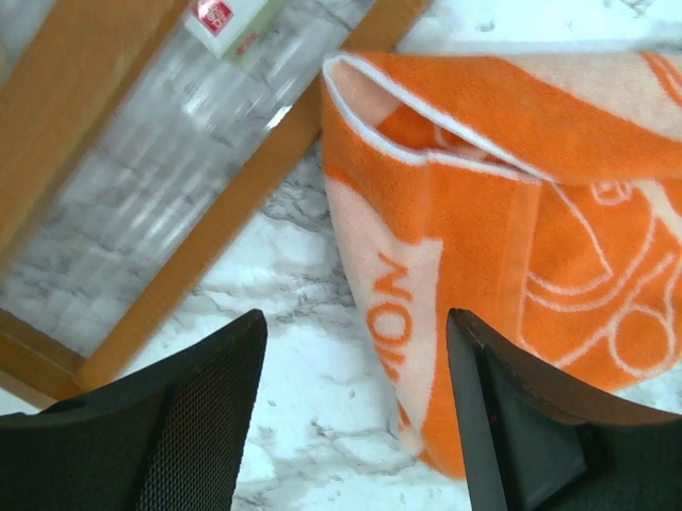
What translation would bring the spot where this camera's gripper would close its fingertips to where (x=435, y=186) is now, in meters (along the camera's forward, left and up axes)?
(0.105, -0.048, 0.059)

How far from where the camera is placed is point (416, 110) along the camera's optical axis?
0.218 m

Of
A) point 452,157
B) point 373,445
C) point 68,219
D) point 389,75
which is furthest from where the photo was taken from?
point 373,445

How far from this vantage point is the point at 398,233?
0.812 ft

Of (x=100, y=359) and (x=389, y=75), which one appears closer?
(x=389, y=75)

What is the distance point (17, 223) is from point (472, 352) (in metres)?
0.114

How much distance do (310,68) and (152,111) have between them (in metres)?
0.088

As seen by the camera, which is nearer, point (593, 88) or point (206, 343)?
point (206, 343)

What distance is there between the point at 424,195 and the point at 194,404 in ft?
0.542

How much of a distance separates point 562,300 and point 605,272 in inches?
1.37

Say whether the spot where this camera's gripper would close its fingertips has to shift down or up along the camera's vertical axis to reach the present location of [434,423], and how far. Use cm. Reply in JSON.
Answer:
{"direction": "down", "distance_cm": 7.6}

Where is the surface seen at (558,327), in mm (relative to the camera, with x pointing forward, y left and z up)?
(278, -137, -45)

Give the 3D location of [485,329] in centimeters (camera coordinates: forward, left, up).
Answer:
(12.0, -3.9, -2.0)

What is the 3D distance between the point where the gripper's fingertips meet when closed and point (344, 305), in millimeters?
148

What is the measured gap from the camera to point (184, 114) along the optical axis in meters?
0.259

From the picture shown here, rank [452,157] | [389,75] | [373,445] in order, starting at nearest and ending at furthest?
[389,75], [452,157], [373,445]

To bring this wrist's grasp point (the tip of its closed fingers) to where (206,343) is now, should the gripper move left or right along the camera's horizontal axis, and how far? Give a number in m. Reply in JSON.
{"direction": "left", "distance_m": 0.037}

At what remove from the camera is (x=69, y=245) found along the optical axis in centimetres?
28.2

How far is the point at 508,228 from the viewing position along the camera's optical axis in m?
0.267

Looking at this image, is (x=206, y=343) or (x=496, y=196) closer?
(x=206, y=343)

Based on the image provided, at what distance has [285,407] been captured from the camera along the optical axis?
1.053 ft

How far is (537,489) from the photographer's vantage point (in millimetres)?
68

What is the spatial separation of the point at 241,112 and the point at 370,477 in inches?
10.63

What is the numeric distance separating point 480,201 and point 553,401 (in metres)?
0.202

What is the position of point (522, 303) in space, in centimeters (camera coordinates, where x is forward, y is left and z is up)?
(27.3, -11.1, -3.0)

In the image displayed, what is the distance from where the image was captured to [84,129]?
0.356ft

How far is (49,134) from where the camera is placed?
0.358 feet
